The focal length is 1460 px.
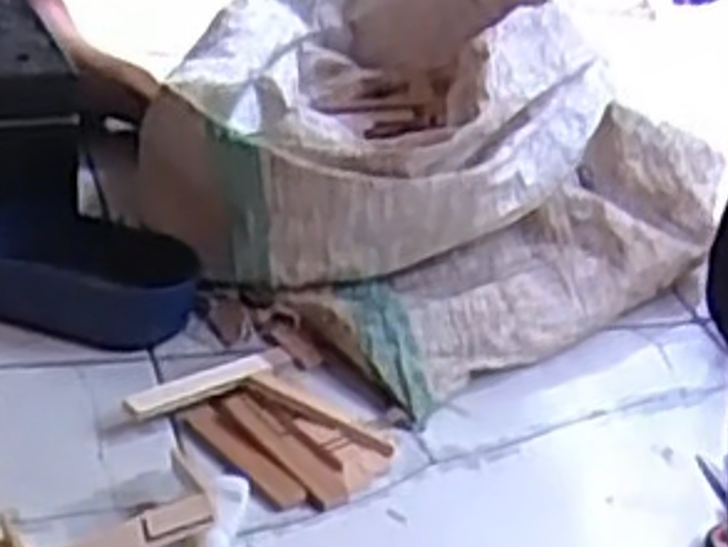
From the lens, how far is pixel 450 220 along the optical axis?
0.951 m

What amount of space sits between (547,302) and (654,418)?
0.112 meters

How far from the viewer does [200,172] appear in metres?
0.961

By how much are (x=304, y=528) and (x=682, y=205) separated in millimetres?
443

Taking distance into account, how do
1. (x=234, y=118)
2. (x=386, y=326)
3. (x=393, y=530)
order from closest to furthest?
(x=393, y=530)
(x=386, y=326)
(x=234, y=118)

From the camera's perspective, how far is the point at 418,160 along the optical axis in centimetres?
90.7

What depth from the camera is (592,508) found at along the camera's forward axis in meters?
0.852

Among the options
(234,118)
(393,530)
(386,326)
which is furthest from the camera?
(234,118)

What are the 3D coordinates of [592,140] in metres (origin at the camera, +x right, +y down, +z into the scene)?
(0.168, -0.098, 1.081)

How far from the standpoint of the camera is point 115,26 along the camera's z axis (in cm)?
161.6

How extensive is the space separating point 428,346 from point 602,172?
27.1 centimetres

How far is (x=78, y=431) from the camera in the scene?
85.3 centimetres

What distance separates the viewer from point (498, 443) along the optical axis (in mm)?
889

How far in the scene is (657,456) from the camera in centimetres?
89.4

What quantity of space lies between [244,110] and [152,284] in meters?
0.214

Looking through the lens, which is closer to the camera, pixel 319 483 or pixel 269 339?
pixel 319 483

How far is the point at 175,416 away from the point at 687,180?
0.456 metres

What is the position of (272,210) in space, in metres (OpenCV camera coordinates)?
(-0.058, -0.040, 0.925)

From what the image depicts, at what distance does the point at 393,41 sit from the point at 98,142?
0.265 m

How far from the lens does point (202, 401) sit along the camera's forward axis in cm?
87.8

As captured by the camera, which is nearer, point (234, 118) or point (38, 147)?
point (38, 147)

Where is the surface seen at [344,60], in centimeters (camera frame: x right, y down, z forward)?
(-1.6, -17.7, 123.0)

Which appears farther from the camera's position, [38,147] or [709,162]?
[709,162]
